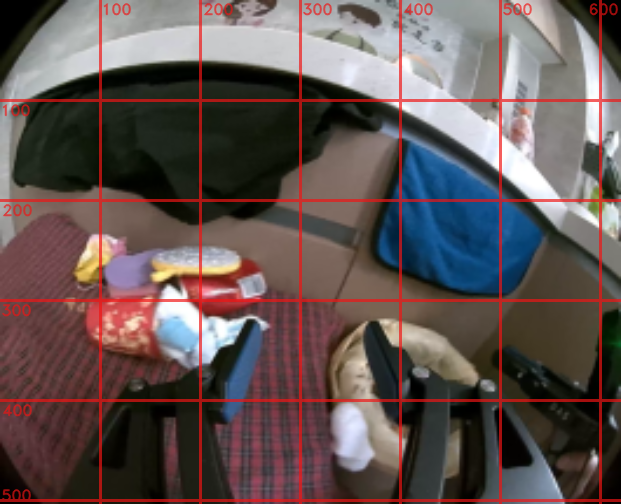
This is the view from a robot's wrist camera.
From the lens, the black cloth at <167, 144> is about 0.198 m away.
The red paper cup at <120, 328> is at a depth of 0.146 m.
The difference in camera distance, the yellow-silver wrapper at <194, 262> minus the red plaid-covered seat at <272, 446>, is 0.070 m.
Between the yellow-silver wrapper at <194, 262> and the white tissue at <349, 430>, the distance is 0.229 m.
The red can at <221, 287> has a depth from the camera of 0.245 m.
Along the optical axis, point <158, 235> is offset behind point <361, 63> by 0.115 m.
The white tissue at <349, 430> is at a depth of 0.184 m.
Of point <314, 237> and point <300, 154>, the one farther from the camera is point <314, 237>.
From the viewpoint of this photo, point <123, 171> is 0.216 m away.
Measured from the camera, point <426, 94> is 0.196 m away.
